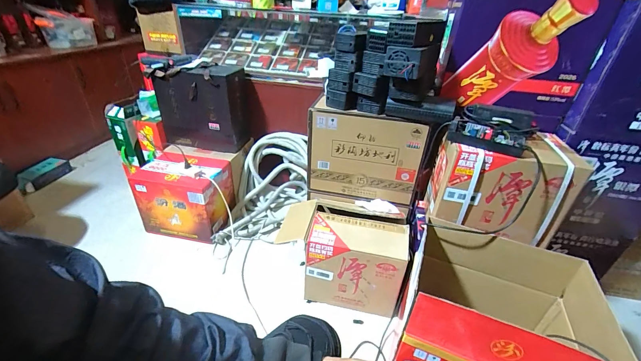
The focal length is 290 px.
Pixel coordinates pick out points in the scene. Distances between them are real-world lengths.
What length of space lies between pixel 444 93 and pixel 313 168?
486mm

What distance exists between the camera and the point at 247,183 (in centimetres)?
142.8

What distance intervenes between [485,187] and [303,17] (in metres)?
1.223

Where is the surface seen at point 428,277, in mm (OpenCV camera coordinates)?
(323, 289, 870)

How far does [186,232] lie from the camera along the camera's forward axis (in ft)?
4.075

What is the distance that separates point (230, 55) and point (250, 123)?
324 mm

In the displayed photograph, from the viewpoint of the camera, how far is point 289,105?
1.386 m

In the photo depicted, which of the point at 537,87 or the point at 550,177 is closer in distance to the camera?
the point at 550,177

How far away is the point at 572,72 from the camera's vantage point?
0.784m

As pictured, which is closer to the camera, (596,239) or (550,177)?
(550,177)

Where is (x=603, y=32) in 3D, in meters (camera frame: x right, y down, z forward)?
(0.696, -0.363, 0.719)

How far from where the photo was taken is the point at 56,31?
1.576 metres

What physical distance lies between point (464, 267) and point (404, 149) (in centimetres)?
39.4

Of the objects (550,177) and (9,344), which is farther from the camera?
(550,177)

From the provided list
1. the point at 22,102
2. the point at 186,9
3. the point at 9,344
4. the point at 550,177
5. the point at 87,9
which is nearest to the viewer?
the point at 9,344

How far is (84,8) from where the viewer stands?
167.7cm

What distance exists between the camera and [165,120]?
1340 mm

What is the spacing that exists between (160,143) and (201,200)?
1.378ft

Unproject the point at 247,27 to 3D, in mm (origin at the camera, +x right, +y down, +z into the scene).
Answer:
(-363, -767, 1461)

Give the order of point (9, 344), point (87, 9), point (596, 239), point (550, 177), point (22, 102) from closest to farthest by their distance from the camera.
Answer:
point (9, 344) < point (550, 177) < point (596, 239) < point (22, 102) < point (87, 9)

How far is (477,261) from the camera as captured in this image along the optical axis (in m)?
0.819

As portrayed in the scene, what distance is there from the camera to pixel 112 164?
5.539ft

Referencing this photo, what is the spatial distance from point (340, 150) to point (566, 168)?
599 mm
